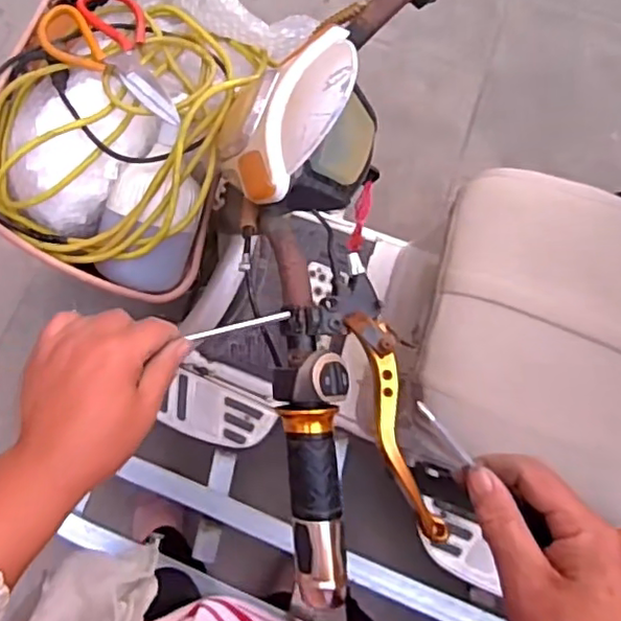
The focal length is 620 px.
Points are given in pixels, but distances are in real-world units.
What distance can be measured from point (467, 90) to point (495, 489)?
134.0cm

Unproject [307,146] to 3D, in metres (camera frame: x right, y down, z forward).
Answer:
(-0.003, -0.127, 0.464)

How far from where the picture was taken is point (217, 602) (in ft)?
1.50

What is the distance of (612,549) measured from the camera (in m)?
0.39

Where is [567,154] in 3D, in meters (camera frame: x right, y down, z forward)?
(0.571, -0.380, 1.533)

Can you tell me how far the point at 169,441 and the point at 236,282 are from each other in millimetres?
435

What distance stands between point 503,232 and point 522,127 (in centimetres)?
77.0

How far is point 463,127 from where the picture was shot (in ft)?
4.95

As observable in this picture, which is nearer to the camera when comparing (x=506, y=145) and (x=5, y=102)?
(x=5, y=102)

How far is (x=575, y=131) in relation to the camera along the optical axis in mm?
1552

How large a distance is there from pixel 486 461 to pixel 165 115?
0.36 metres

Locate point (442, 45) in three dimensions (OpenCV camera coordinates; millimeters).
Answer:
(330, -685, 1576)

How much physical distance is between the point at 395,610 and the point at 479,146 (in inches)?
37.46

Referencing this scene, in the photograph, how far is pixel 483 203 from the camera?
0.88 m

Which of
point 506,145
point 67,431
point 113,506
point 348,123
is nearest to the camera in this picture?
point 67,431

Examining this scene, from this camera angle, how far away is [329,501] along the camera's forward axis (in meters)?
0.46

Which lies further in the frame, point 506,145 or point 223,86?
point 506,145

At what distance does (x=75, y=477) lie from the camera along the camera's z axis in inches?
14.50

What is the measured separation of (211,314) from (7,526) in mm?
472

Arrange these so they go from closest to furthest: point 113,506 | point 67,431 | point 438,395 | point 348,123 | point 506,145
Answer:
point 67,431
point 348,123
point 438,395
point 113,506
point 506,145

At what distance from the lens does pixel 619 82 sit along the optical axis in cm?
159.9

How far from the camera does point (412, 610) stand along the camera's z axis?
1141mm
